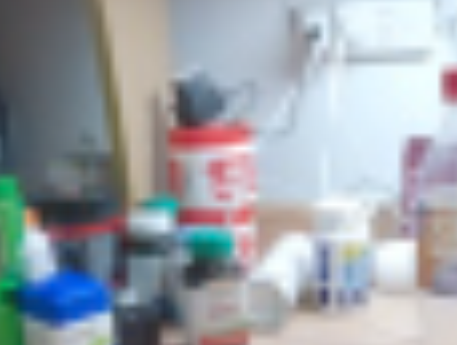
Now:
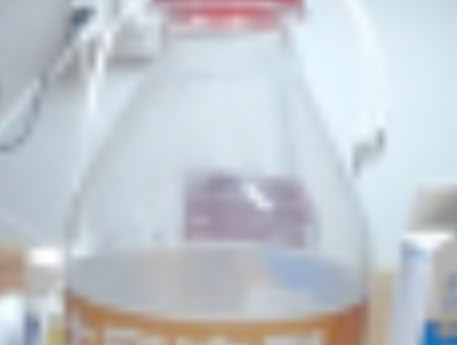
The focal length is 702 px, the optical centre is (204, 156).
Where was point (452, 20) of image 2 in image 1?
out of view
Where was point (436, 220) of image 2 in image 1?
out of view
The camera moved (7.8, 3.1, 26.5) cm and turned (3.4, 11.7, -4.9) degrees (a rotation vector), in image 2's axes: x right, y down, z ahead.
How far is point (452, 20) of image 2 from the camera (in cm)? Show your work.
Match in image 1: out of view, so can't triangulate
Depth by eye ≈ 69.2 cm
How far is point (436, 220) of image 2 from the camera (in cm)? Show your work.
Match in image 1: out of view, so can't triangulate
Depth by eye ≈ 46.8 cm
